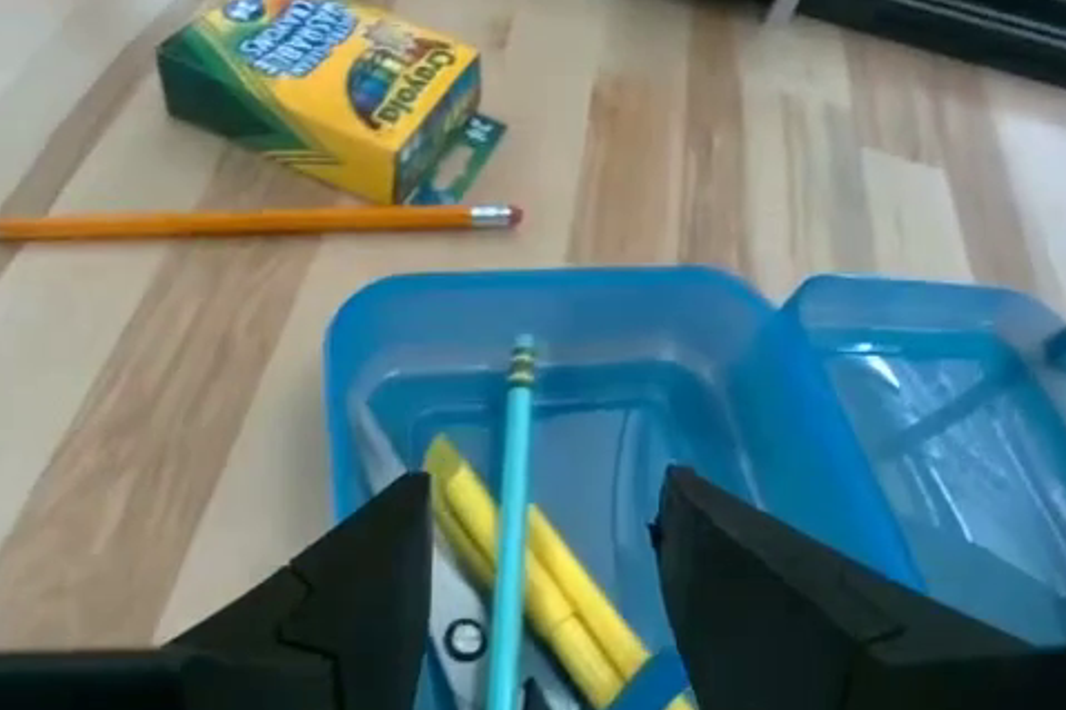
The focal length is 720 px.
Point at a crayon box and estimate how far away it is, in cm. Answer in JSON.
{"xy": [326, 61], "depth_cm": 26.8}
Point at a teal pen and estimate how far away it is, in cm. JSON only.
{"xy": [515, 501], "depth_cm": 19.6}
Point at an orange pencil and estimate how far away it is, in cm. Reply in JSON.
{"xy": [243, 223], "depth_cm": 25.3}
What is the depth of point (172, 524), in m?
0.197
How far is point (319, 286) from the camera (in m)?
0.249
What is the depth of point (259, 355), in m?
0.230
